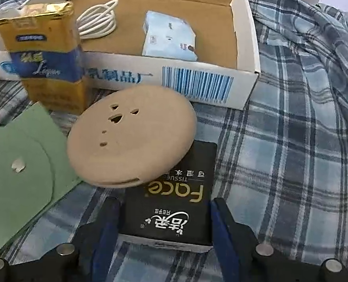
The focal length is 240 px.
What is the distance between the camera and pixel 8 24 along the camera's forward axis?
0.366 ft

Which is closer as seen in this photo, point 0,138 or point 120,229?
point 120,229

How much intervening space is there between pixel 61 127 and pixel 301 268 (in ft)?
0.565

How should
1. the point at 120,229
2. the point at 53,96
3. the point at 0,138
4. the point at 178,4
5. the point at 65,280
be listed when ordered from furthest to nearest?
the point at 178,4 → the point at 53,96 → the point at 0,138 → the point at 120,229 → the point at 65,280

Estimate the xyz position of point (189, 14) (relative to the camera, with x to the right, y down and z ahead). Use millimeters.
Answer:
(20, -148, 257)

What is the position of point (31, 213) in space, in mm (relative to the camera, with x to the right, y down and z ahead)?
(-87, 45, 126)

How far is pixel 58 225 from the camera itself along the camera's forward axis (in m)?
0.130

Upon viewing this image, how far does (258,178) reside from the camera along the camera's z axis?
0.506ft

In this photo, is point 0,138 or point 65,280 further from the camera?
point 0,138

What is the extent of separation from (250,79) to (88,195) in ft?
0.426

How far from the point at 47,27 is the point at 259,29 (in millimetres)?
234

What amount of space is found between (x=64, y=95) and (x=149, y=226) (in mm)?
111

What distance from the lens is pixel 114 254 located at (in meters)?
0.125

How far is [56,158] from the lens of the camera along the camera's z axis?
146 millimetres

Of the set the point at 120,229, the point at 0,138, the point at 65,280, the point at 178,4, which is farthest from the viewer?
the point at 178,4

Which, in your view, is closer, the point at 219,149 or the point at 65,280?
the point at 65,280

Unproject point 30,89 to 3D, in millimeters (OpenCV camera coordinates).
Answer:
(-109, -40, 160)

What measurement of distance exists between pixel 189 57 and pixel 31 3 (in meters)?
0.205

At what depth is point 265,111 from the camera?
0.611 ft

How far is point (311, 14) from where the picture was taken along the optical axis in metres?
0.228

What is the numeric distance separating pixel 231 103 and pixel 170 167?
87 mm

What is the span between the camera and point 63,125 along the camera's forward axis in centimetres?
16.9

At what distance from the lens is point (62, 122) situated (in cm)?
17.1
